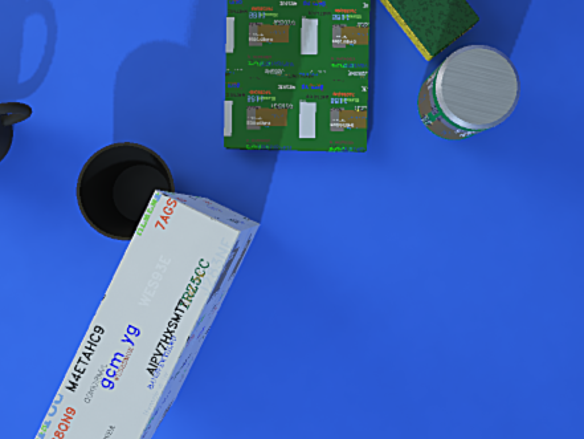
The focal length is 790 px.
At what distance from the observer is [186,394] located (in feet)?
2.607

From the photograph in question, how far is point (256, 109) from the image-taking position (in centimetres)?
77.0

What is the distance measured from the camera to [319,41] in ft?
2.523

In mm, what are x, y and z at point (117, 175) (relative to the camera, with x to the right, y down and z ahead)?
(-174, -44, 785)

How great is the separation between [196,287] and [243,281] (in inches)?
11.79

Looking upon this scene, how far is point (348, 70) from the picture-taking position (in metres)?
0.769

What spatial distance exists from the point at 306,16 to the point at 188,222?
348 millimetres

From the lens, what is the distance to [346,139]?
0.770 m

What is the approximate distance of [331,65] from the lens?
769 mm

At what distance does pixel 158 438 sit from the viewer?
0.795 meters

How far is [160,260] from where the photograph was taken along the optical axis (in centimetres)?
49.5

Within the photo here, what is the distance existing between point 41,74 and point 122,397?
0.418m

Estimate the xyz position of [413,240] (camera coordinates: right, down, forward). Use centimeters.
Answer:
(12.3, 2.1, 79.3)
